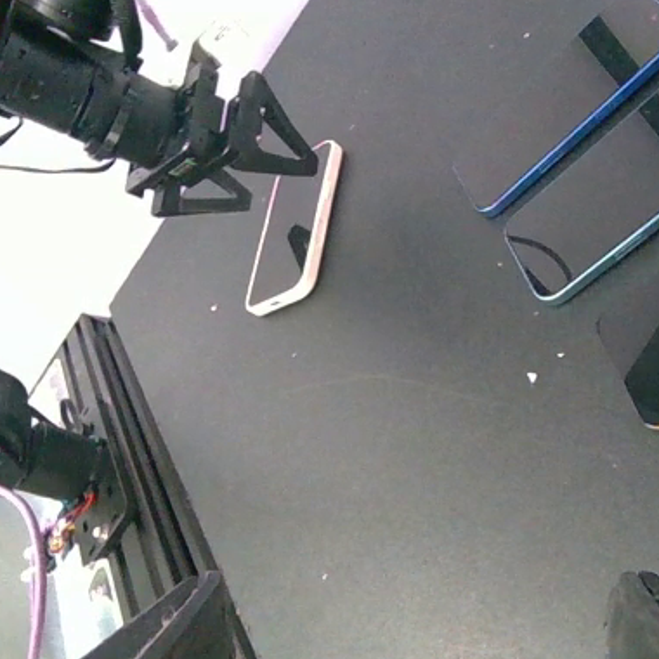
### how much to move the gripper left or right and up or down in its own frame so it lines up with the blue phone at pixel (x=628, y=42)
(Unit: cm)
right: 11.7, up: 7.4

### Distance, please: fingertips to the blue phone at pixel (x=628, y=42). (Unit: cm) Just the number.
37.5

